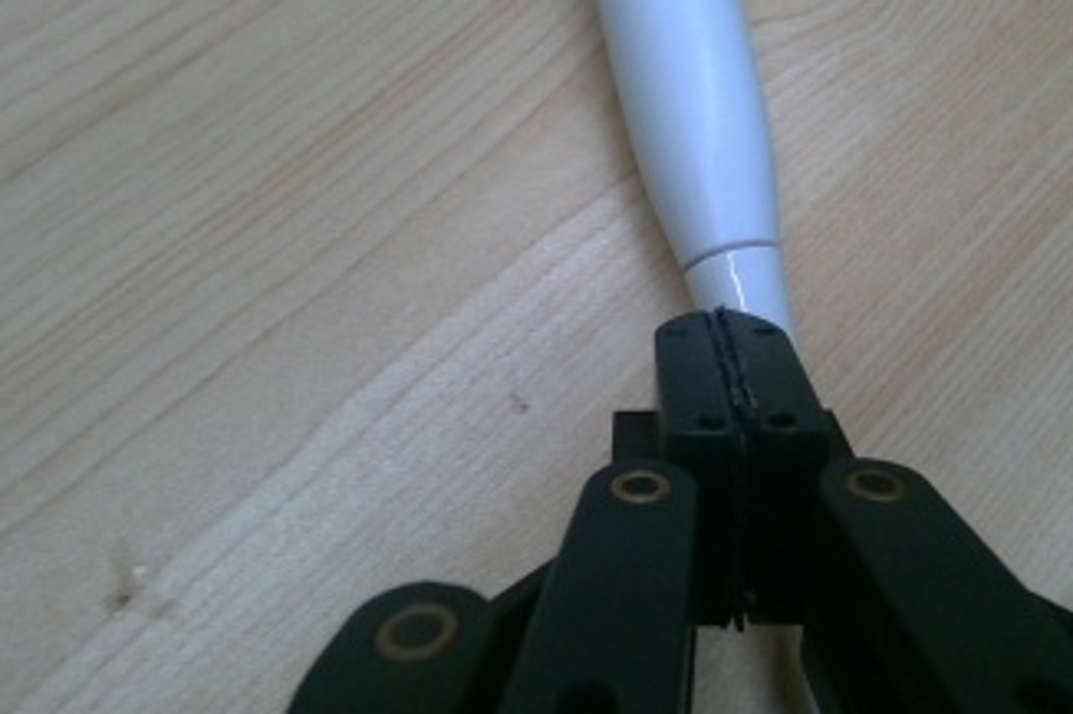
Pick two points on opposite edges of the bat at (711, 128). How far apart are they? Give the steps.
Actual size ~ 2.4 cm
Endpoints: (633, 147), (764, 116)
Size in pixels = sqrt((764 - 633)**2 + (147 - 116)**2) = 135 px
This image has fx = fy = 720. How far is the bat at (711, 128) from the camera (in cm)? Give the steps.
Distance from the camera = focal length * actual size / size in pixels = 720 * 2.4 / 135 = 12.8 cm
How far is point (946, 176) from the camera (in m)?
0.140
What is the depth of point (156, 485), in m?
0.110
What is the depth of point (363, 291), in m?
0.121
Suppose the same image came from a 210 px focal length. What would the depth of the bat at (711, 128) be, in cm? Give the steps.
Distance from the camera = focal length * actual size / size in pixels = 210 * 2.4 / 135 = 3.7 cm
